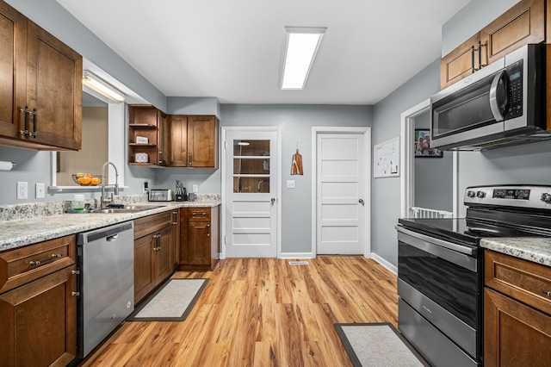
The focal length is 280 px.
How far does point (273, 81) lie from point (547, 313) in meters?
3.17

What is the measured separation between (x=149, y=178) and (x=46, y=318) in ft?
9.38

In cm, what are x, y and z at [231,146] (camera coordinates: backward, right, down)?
(-451, -71, -60)

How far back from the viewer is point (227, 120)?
4500 mm

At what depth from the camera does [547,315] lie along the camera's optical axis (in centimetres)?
105

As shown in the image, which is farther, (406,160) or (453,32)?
(406,160)

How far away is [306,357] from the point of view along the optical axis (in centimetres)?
190

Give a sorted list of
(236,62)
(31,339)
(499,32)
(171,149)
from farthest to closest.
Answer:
(171,149) → (236,62) → (499,32) → (31,339)

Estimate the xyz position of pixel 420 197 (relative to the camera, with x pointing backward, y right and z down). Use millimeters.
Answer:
(-3742, 1931, 189)

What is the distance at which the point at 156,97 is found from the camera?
149 inches

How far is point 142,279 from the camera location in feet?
8.73

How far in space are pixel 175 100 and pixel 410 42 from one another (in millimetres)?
3179

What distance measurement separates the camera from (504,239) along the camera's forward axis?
133 cm

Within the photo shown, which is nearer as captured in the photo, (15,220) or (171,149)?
(15,220)

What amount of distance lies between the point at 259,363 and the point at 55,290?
1.29m

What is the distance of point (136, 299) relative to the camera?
8.35 feet

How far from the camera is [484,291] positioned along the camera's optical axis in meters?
1.36

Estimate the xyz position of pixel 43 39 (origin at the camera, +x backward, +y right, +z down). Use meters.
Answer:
(-1.77, -1.46, -0.91)

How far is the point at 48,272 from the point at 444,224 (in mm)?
2348

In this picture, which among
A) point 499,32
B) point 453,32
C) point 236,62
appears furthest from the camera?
point 236,62

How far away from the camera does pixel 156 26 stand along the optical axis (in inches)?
89.9

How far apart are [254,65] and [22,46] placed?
191 centimetres

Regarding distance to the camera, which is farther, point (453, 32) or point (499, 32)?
point (453, 32)
